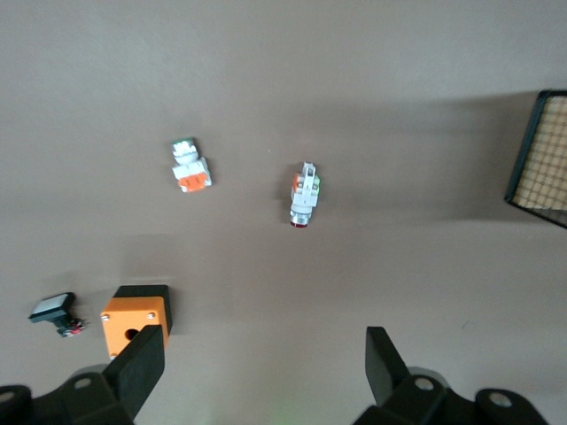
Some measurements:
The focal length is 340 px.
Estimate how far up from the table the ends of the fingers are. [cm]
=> About 31.8 cm.
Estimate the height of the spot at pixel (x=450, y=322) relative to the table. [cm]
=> About 0.0 cm.
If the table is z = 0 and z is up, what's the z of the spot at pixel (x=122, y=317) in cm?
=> About 6.2 cm.
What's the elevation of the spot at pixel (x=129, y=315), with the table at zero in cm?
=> About 6.2 cm.
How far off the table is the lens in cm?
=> About 45.0 cm.
